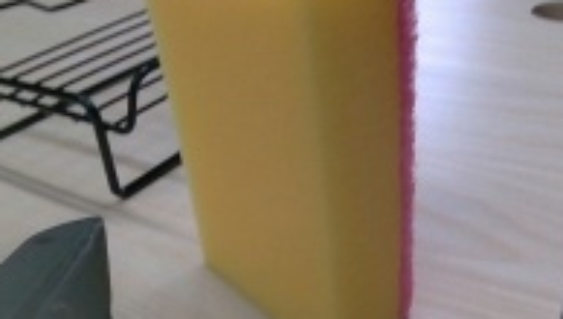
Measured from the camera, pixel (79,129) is 13 inches away.
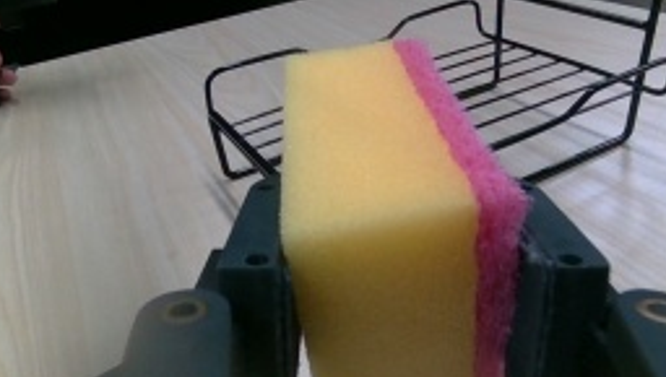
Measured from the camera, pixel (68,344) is 9 inches away.
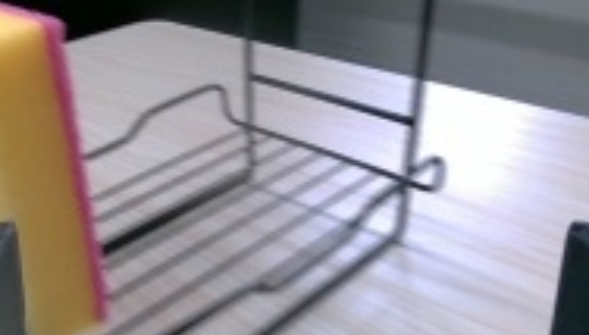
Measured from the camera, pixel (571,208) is 15 inches away.
